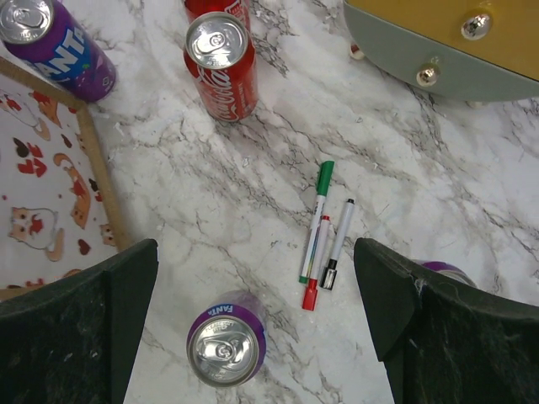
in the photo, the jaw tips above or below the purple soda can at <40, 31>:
below
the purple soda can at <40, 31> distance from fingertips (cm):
29
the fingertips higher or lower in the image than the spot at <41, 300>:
higher
